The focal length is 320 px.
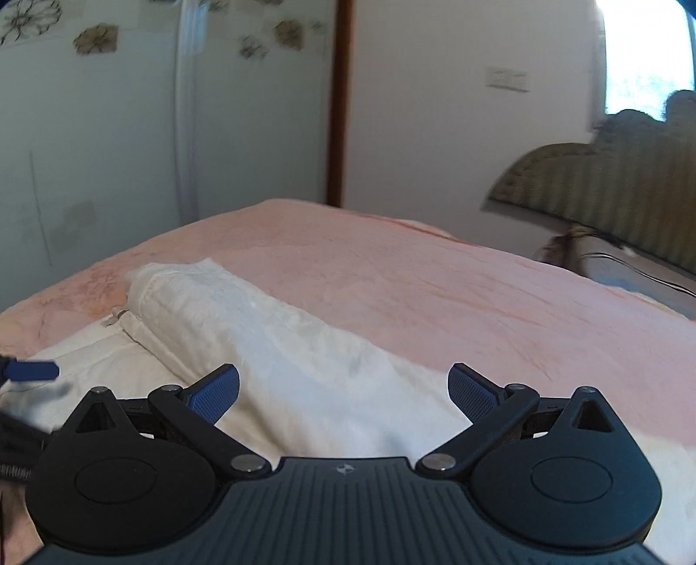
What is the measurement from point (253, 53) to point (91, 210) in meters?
0.766

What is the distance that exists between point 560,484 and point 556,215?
52.92 inches

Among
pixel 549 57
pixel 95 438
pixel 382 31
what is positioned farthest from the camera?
pixel 382 31

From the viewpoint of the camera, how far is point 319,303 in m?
0.412

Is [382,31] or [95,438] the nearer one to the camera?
[95,438]

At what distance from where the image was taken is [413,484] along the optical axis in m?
0.051

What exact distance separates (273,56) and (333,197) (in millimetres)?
777

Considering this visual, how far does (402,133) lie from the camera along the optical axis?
1329 mm

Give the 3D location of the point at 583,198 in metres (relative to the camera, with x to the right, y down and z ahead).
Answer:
(0.923, -0.367, 0.989)

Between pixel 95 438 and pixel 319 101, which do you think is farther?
pixel 319 101

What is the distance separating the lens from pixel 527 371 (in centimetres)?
31.7

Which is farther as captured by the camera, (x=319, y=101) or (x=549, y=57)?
(x=319, y=101)

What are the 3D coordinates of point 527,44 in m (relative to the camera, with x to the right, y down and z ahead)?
(0.736, -1.009, 0.880)

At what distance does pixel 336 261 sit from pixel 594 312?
0.441 m

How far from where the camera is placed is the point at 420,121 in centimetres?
126.3

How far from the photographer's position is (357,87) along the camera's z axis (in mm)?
1332

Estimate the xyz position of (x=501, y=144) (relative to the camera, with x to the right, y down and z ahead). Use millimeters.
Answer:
(631, -603, 1125)

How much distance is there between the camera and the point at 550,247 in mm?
1073

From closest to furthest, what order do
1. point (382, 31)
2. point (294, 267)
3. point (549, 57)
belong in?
point (294, 267), point (549, 57), point (382, 31)

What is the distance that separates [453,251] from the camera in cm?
58.4

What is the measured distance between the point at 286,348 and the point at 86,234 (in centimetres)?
72.3

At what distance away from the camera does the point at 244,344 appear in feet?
0.820

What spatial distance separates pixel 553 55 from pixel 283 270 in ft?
4.457
